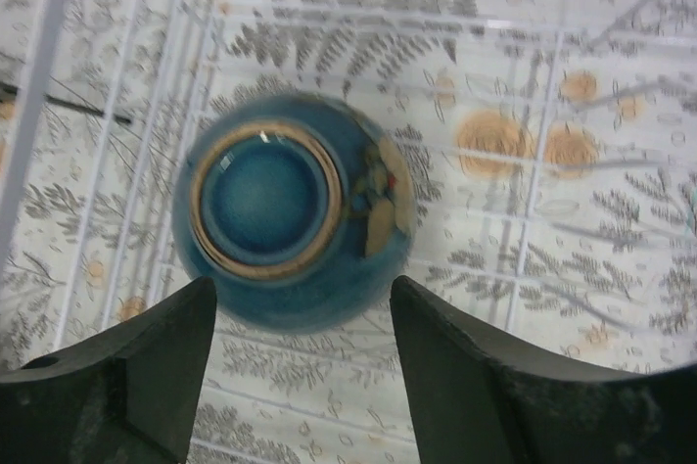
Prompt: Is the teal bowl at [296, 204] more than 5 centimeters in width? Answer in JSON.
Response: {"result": true}

